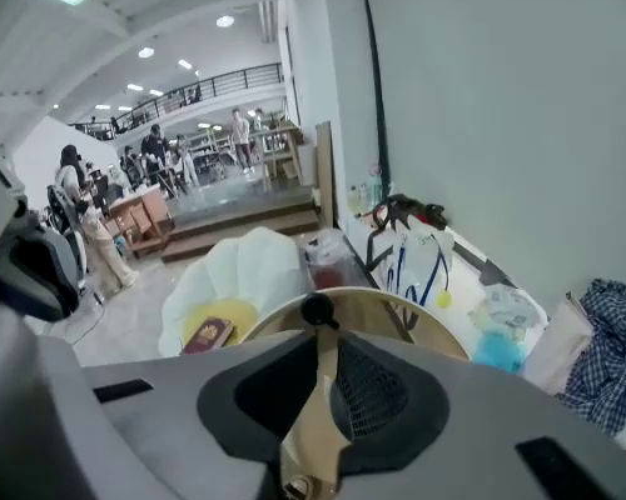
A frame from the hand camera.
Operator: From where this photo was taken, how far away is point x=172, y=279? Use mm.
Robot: 1661
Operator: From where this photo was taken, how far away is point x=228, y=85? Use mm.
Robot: 4505
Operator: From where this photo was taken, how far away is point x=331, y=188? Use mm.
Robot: 1591
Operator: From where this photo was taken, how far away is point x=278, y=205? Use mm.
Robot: 2148
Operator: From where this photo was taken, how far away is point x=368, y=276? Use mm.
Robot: 1239
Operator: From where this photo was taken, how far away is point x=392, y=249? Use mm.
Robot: 794
